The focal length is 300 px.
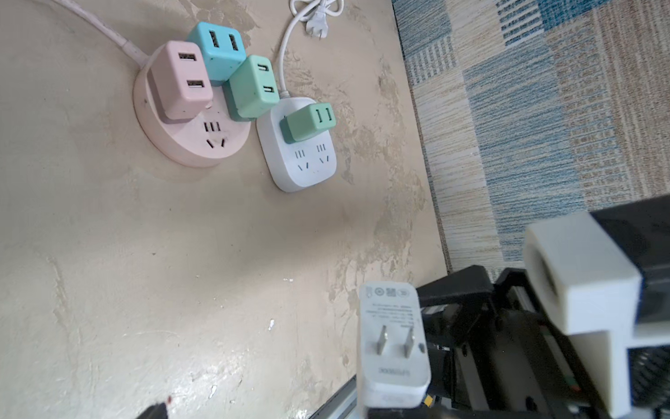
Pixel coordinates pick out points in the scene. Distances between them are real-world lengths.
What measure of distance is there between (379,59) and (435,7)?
222 mm

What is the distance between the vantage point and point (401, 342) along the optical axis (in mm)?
155

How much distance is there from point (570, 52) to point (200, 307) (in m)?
0.73

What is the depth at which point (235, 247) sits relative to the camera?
0.29m

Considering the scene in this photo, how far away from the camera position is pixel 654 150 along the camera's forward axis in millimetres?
563

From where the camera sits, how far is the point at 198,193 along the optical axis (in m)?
0.27

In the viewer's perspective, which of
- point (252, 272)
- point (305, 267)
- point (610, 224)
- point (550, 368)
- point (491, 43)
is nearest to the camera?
point (610, 224)

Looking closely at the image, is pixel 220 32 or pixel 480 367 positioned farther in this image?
pixel 220 32

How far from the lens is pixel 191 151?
0.798 feet

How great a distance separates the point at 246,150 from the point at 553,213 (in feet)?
2.02

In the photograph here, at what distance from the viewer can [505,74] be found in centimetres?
66.4

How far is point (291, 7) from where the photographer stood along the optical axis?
0.43 m

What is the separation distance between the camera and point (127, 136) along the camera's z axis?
231 millimetres

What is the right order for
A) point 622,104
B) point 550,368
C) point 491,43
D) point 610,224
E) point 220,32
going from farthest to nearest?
point 491,43
point 622,104
point 220,32
point 550,368
point 610,224

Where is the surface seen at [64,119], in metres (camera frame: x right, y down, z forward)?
(-0.197, -0.061, 0.198)

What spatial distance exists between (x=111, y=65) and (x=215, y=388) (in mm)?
272

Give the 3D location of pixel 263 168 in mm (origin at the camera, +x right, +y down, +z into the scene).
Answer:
(-84, -44, 340)

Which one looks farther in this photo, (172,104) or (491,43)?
(491,43)

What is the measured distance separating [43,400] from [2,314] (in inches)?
2.22

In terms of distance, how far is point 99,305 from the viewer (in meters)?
0.20

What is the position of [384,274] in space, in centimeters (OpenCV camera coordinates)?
(7.7, 10.0, 50.9)

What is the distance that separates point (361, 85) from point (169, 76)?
0.41m

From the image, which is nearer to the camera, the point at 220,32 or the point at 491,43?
the point at 220,32
